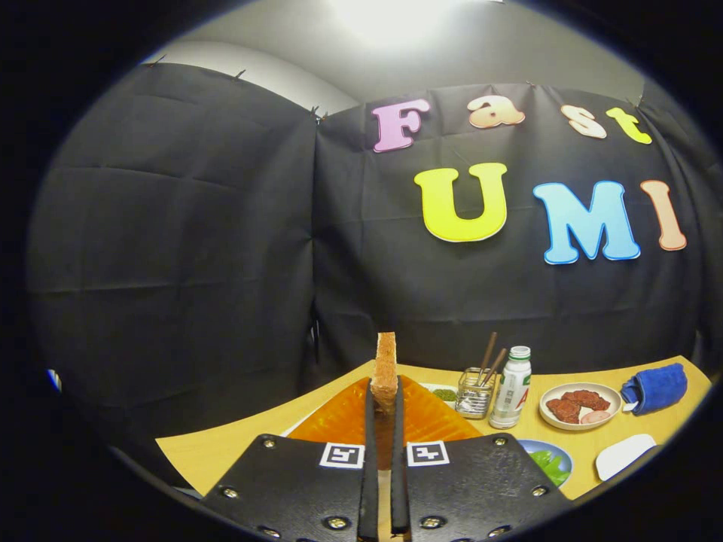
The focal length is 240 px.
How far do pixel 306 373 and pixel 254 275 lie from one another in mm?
503

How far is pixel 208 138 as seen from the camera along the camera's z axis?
22.75 inches

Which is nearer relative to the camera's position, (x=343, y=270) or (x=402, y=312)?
(x=402, y=312)

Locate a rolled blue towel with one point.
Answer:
[656, 388]

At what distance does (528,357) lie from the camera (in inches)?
11.97

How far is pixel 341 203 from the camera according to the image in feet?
2.977

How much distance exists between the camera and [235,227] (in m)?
0.712

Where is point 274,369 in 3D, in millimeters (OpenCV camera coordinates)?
(-329, 410, 784)

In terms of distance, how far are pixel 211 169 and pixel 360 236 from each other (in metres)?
0.609

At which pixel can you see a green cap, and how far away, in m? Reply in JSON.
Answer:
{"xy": [520, 354], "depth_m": 0.310}

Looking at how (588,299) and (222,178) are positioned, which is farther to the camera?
(222,178)

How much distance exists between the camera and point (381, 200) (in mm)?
834

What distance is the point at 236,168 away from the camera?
2.278 feet

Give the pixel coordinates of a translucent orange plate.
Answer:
[346,422]

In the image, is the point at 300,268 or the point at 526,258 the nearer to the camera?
the point at 526,258

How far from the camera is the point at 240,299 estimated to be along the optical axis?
2.362 ft

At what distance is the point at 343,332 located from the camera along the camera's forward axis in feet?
2.941

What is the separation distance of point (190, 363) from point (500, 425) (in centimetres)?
82.2

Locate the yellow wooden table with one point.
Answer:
(225, 452)

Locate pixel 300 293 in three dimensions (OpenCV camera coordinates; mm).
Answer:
(-236, 101, 916)

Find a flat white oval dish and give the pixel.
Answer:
(624, 455)

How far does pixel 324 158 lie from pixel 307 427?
3.633ft
